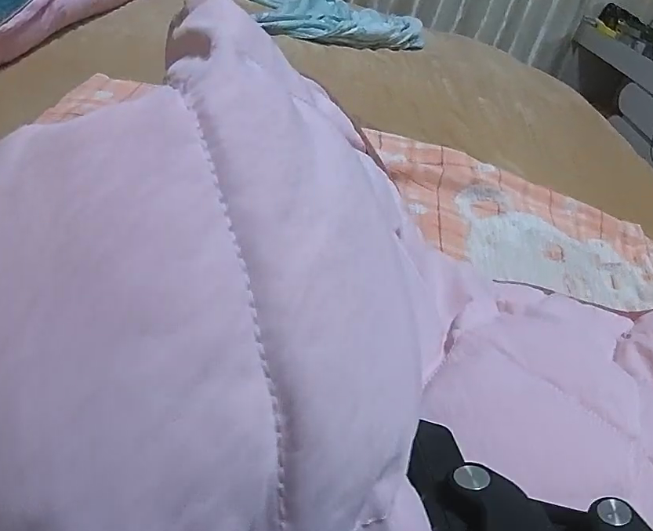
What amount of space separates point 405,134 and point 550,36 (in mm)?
2381

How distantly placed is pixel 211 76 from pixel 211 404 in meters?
0.049

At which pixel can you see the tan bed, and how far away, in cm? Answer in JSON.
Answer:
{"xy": [499, 93], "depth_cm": 102.1}

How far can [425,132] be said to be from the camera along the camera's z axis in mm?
683

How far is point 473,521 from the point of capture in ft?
0.223

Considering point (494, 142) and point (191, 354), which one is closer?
point (191, 354)

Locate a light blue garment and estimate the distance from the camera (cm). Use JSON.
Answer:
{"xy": [342, 15], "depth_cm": 99.3}

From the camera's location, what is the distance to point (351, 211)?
0.068m

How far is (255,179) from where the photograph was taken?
0.062 meters

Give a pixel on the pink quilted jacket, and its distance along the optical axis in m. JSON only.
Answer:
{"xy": [162, 336], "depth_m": 0.052}

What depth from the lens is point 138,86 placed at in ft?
1.808

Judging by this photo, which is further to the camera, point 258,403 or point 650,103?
point 650,103

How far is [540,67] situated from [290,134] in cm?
297.8

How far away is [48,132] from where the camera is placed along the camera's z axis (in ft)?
0.210

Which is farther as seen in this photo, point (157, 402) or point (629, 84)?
point (629, 84)

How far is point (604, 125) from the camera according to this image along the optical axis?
1218 mm

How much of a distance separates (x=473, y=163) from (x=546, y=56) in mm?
2423

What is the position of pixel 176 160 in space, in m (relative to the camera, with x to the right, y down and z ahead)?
(-0.020, -0.014, 0.061)

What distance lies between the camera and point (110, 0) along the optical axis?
794 millimetres

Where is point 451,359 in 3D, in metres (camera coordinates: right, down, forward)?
(0.038, 0.028, 0.142)
